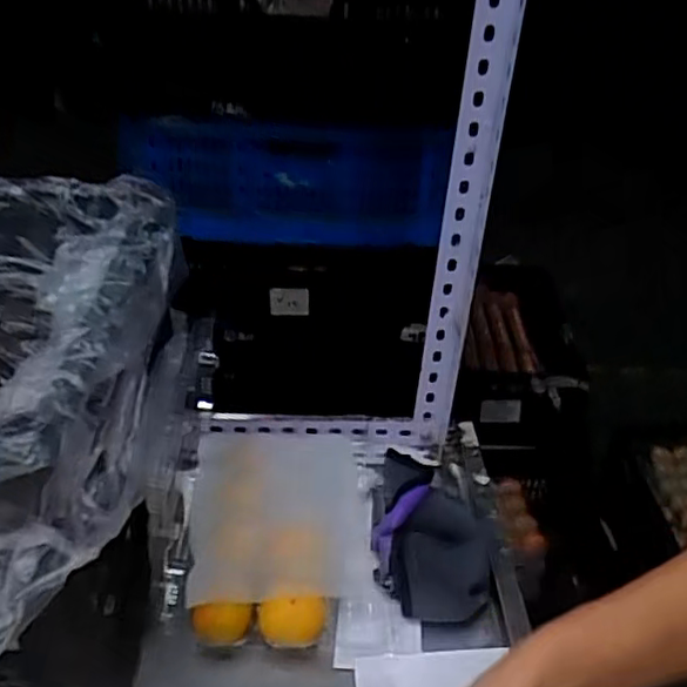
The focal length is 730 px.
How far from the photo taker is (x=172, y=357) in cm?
64.0

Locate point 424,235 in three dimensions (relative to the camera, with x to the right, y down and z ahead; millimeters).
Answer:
(130, -173, 1167)

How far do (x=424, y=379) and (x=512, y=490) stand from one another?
72.7cm

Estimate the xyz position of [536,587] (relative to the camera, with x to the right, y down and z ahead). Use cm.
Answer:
(33.9, 43.0, 128.0)

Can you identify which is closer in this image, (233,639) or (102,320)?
(102,320)

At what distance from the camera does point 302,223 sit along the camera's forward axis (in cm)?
119.4

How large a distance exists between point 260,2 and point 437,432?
621 millimetres

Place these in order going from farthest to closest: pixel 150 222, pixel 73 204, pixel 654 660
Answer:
pixel 73 204
pixel 150 222
pixel 654 660

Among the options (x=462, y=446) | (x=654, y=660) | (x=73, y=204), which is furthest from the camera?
(x=462, y=446)

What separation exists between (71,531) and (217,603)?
0.212 m

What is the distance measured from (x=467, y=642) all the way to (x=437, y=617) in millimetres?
31

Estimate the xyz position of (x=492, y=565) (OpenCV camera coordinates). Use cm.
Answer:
(12.4, 18.5, 60.5)

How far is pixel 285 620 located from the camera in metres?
0.557

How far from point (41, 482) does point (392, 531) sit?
35.9 centimetres

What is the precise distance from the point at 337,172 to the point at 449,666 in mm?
766

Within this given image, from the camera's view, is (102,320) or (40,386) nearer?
(40,386)

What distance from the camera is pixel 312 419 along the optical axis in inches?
29.31

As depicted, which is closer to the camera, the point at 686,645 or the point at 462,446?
the point at 686,645

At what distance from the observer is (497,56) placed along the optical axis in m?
0.546

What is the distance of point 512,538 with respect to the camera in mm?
1270

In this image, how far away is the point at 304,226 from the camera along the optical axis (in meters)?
1.197

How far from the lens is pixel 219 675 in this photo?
0.547m

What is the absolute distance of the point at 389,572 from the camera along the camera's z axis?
0.618 m
